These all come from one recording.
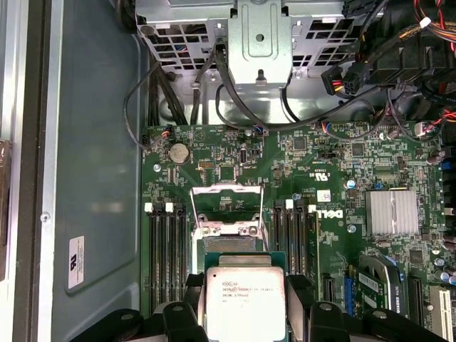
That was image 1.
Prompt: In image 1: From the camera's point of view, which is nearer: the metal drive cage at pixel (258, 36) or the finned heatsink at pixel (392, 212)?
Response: the metal drive cage

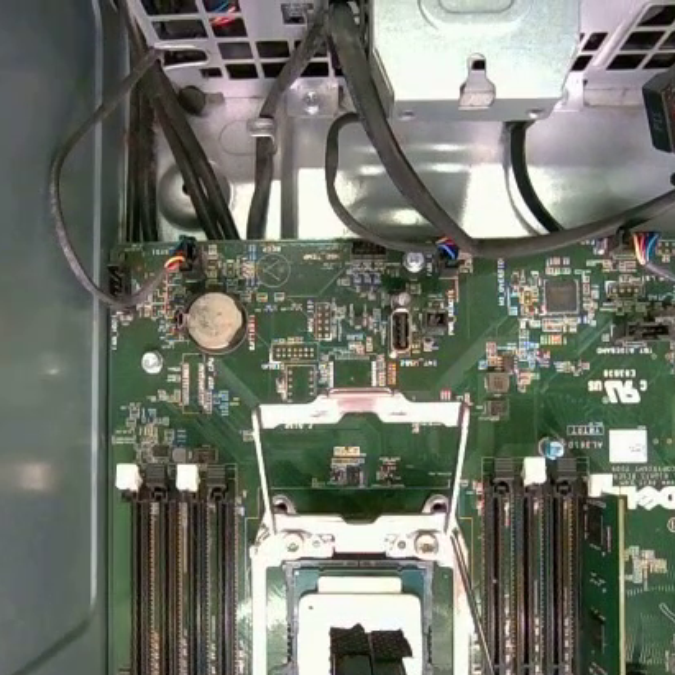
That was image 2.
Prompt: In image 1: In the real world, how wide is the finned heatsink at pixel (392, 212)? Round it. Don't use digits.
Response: five centimetres

